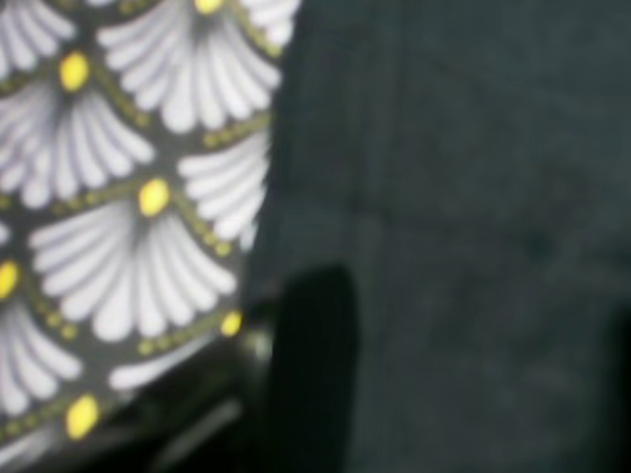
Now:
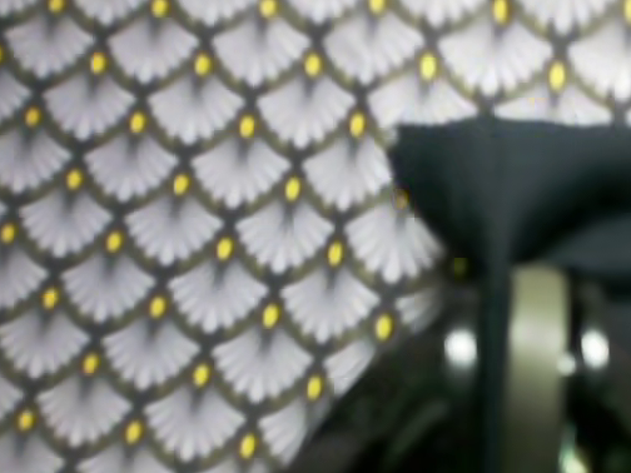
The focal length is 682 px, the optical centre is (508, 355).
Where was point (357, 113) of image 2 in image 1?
[6, 263]
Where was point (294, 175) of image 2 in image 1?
out of view
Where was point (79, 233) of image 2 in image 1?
out of view
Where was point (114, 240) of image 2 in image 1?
out of view
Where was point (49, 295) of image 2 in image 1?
out of view
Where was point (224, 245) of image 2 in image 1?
out of view
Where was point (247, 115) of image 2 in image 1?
out of view
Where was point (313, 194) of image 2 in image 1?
out of view
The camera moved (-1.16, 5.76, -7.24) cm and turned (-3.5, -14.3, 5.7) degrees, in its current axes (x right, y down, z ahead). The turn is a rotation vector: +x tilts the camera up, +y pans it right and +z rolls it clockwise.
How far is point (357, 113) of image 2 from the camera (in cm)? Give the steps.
Match in image 1: (6, 263)
Lens distortion: small
Without the rotation = (6, 263) rotated by (3.5, 14.3, -5.7) degrees = (222, 272)
Disparity in y = 272 − 113 = 159 px
Pixels from centre = 272 − 355 = -83 px
Depth = (focal length × move down − pixels from centre × move ahead) / disparity = (682 × 5.76 − (-83) × (-7.24)) / 159 = (3928.32 − 600.92) / 159 = 3327.4 / 159 = 20.9 cm
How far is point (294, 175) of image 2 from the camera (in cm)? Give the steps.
Match in image 1: out of view, so can't triangulate
Depth by eye ≈ 21.1 cm
